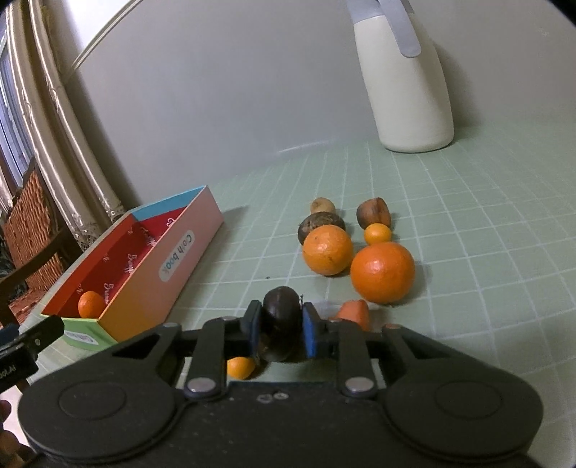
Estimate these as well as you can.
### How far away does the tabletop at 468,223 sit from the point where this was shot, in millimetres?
194

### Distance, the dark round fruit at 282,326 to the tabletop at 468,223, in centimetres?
18.8

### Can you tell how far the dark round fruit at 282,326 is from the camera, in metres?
0.120

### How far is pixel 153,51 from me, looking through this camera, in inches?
18.2

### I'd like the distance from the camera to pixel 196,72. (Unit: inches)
18.9

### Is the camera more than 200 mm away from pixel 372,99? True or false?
True

